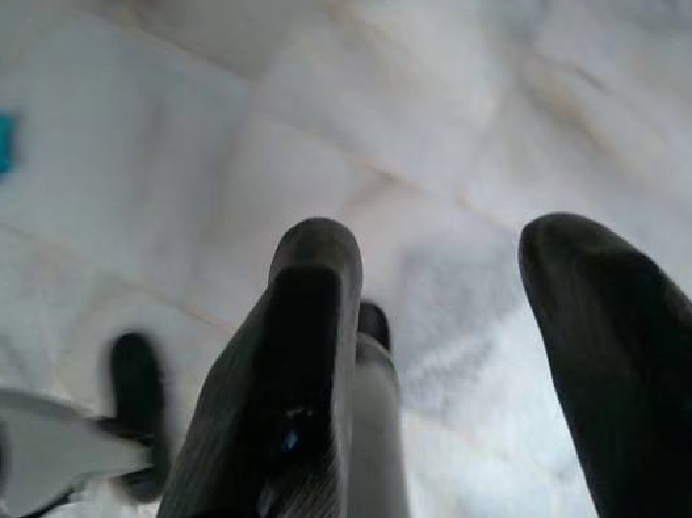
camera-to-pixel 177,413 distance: 659 millimeters
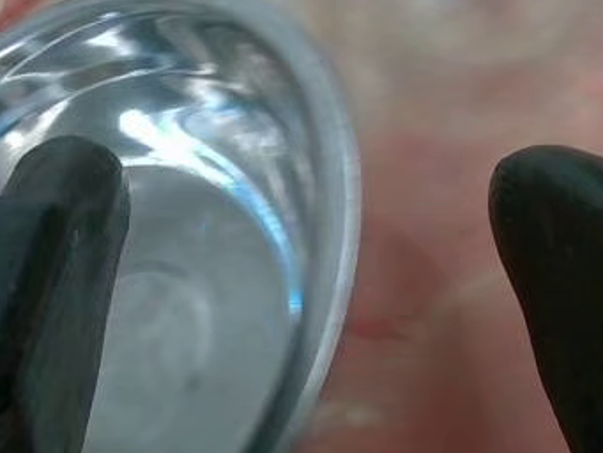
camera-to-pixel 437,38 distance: 171 millimeters
